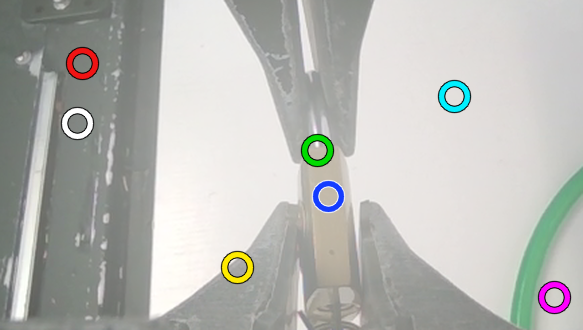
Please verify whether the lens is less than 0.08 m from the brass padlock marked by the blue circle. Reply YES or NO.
NO
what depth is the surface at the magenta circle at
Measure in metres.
roughly 0.329 m
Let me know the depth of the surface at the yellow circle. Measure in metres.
roughly 0.100 m
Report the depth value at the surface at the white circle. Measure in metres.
roughly 0.426 m
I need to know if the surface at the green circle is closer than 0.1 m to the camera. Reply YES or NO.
NO
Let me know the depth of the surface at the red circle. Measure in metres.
roughly 0.445 m
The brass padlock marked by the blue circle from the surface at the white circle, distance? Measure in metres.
roughly 0.347 m
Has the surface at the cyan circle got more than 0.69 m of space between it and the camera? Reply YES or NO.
NO
